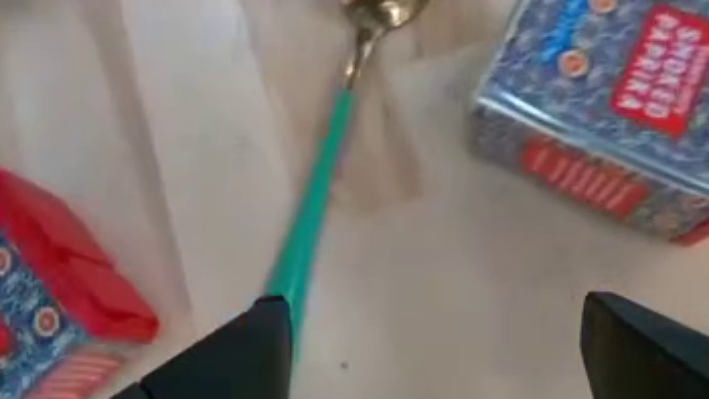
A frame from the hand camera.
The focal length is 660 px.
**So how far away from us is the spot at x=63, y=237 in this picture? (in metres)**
about 0.194 metres

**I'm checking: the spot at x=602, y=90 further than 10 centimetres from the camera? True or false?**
true

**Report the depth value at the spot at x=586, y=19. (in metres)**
about 0.186 metres

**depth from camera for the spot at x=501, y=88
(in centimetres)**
about 18.1 centimetres

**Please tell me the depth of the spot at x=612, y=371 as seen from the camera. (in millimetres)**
about 103 millimetres

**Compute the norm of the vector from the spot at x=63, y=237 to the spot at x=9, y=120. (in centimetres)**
about 7.6 centimetres

